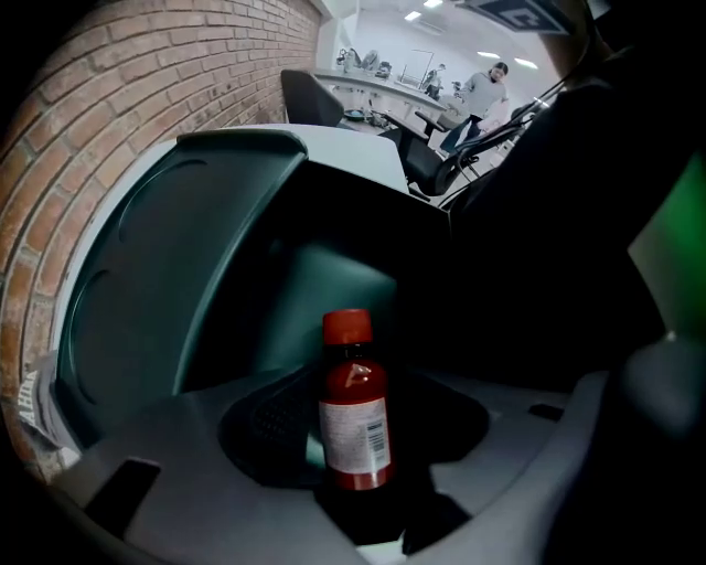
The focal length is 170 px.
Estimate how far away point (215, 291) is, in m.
0.064
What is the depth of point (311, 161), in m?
0.107
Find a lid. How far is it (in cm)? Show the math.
Position in the image: (344, 327)
Edges: (323, 327), (371, 327)
Size in the image = 371 - 323 = 48 px
True size: about 2.5 cm
Distance = focal length * true size / size in the image = 170 * 2.5 / 48 = 8.9 cm
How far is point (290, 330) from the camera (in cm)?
12.8
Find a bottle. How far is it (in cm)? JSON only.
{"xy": [354, 398], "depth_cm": 7.1}
